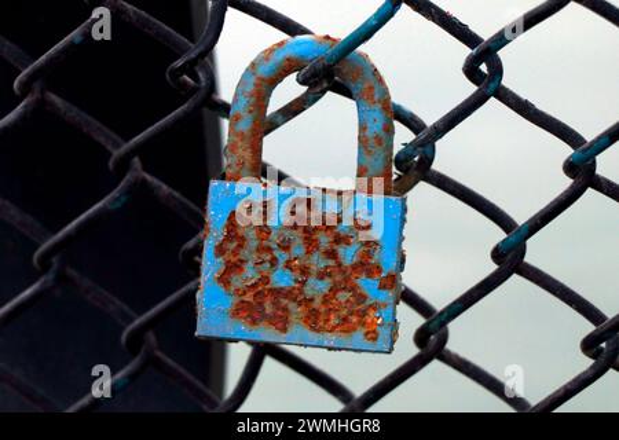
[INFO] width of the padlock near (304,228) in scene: 0.039 m.
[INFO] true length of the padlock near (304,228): 0.062 m.
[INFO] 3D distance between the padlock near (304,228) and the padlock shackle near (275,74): 0.034 m.
